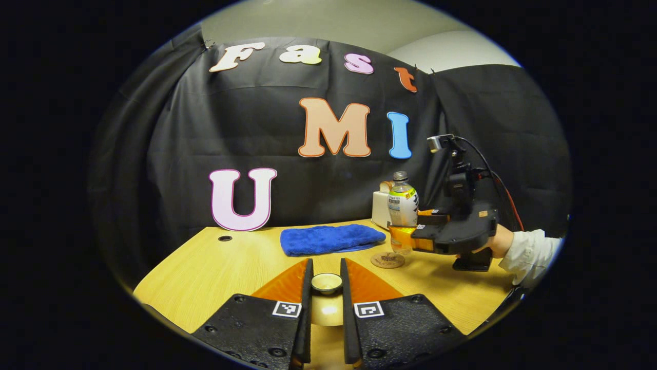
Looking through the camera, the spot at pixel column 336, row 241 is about 472 millimeters away.
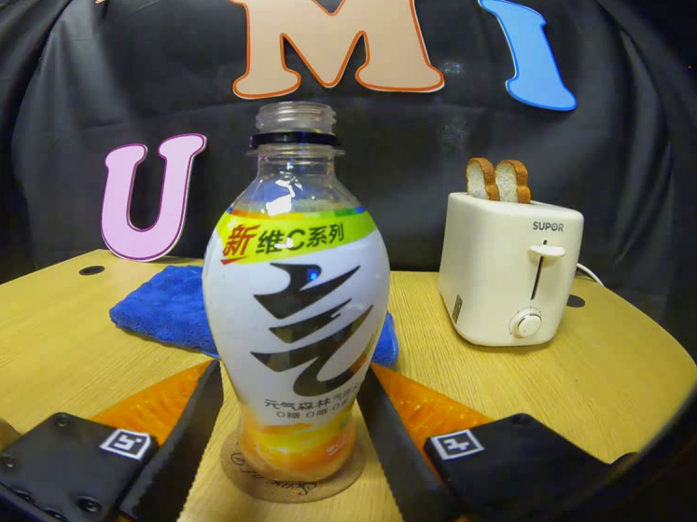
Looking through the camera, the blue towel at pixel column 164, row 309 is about 296 millimeters away.
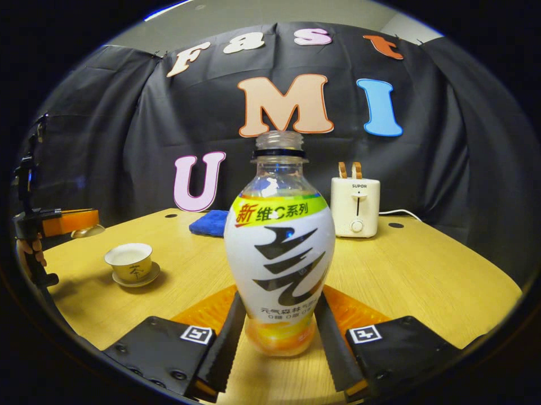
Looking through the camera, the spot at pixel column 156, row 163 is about 844 millimeters away.
